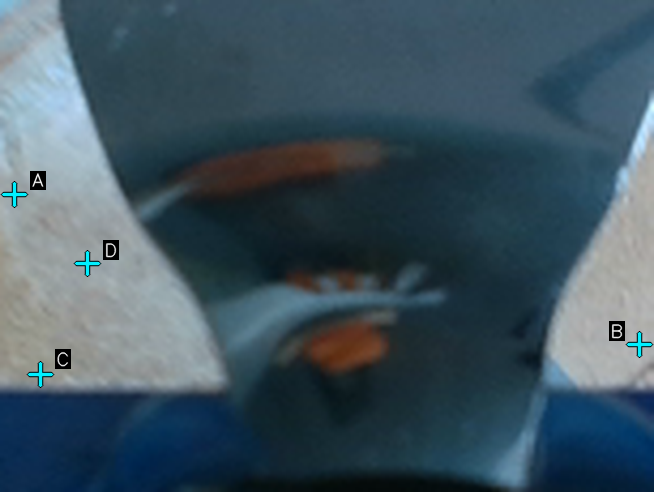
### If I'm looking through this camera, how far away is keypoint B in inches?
Depth: 14.6 in.

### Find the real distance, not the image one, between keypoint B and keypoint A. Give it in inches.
Close to 6.9 in.

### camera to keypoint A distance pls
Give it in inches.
Roughly 13.5 in.

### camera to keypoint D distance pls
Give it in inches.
It's 13.5 in away.

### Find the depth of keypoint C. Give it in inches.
13.2 in or so.

